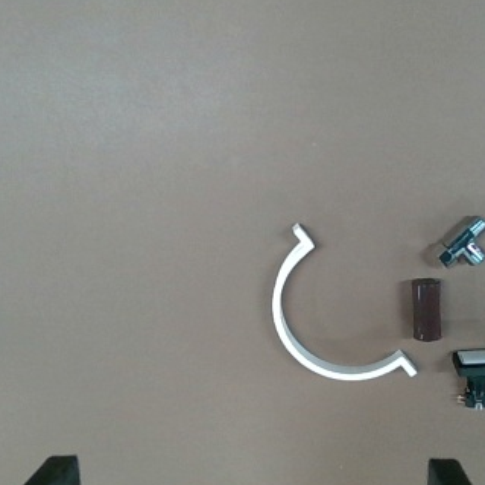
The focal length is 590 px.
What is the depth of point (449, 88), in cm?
57.9
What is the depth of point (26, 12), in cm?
58.3
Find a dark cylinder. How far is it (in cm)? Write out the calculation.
Position in the image: (426, 289)
Edge pixels: (426, 278), (427, 341)
Apparent size = √((427 - 426)² + (341 - 278)²) = 63 px
True size ≈ 6.5 cm
Distance from the camera = focal length × true size / apparent size = 590 × 6.5 / 63 = 60.9 cm
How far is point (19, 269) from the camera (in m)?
0.64
